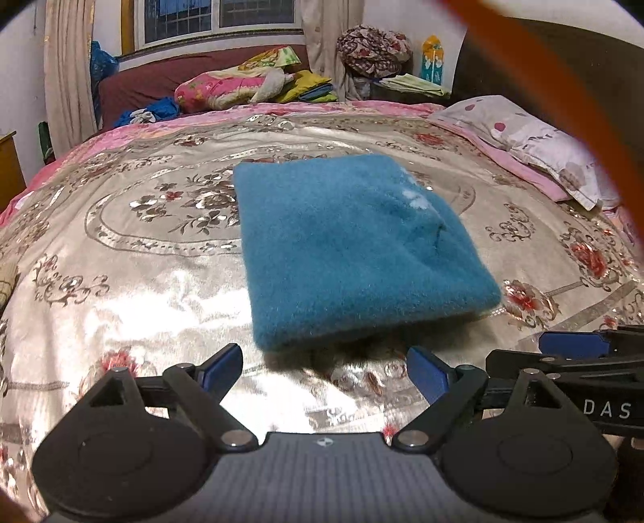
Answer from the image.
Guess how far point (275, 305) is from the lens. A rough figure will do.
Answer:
21 centimeters
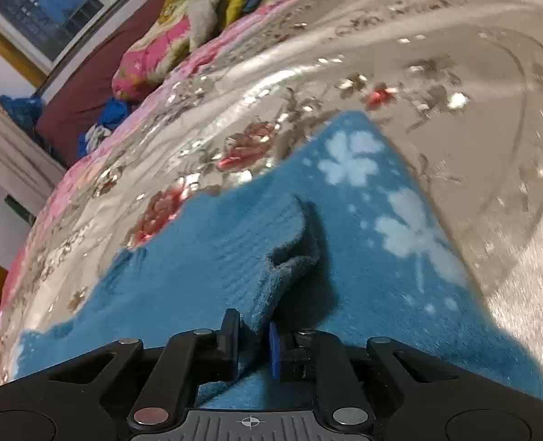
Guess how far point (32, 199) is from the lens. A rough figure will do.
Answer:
190 centimeters
